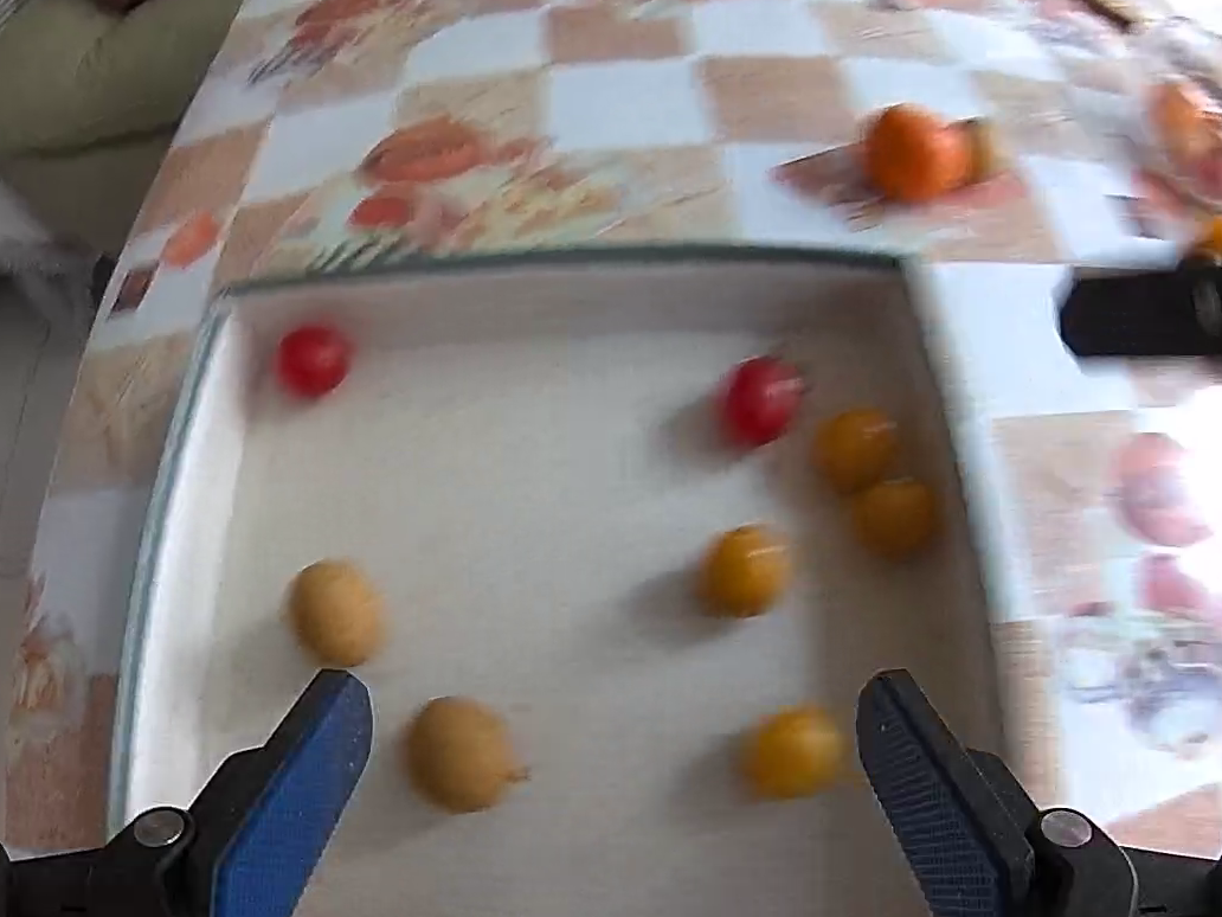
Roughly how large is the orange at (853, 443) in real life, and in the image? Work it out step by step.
True size ≈ 2.0 cm
Opposite edges: (839, 414), (873, 482)
Size in pixels = √((873 − 839)² + (482 − 414)²) = 76 px
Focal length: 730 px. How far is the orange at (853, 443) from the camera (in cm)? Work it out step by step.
Distance from the camera = focal length × true size / size in pixels = 730 × 2.0 / 76 = 19.2 cm
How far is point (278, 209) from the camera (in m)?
0.26
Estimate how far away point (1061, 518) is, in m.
0.19
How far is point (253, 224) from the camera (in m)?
0.25
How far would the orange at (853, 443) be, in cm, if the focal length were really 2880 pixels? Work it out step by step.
Distance from the camera = focal length × true size / size in pixels = 2880 × 2.0 / 76 = 75.8 cm
